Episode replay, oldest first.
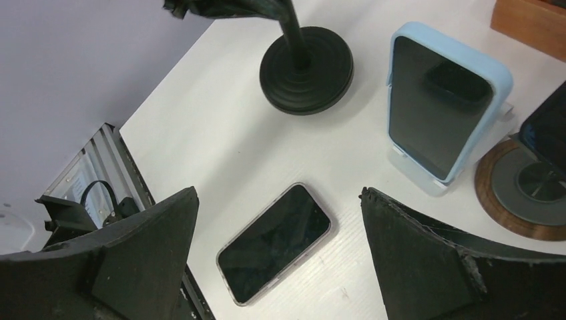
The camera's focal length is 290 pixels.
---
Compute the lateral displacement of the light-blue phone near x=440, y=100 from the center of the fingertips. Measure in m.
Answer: right by 0.107 meters
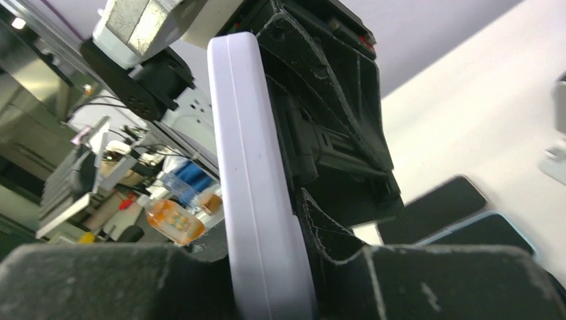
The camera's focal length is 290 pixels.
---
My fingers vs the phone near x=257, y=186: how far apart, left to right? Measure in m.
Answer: left by 0.004 meters
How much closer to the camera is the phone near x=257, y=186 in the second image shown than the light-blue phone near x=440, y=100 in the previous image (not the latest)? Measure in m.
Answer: 0.118 meters
